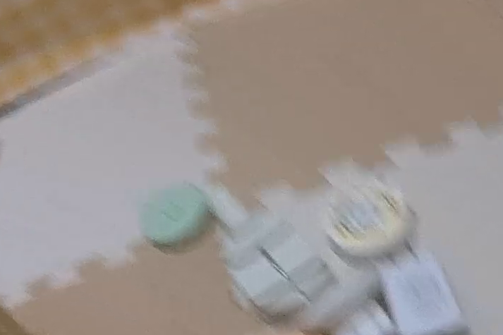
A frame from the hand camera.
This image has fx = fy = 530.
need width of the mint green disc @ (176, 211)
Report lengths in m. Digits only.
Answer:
0.051
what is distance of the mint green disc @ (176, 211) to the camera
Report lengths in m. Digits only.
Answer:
0.360
